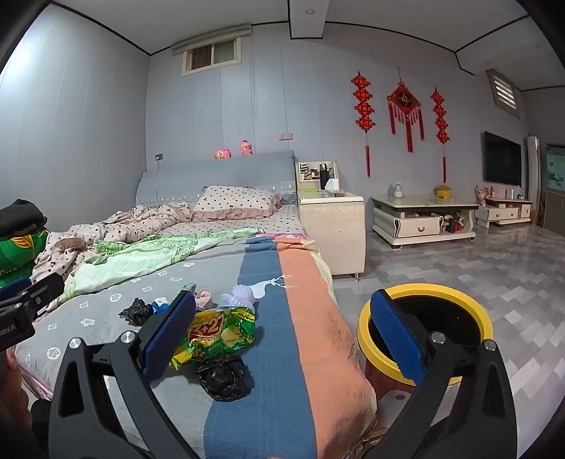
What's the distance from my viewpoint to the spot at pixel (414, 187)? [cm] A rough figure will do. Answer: ~247 cm
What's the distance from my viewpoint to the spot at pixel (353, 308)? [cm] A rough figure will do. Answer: ~120 cm
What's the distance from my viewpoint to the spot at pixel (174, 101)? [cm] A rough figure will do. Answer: ~231 cm
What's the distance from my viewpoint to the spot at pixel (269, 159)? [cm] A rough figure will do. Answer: ~230 cm
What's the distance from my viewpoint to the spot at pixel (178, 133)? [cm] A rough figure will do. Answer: ~242 cm
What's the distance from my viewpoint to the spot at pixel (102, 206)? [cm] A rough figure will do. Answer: ~169 cm
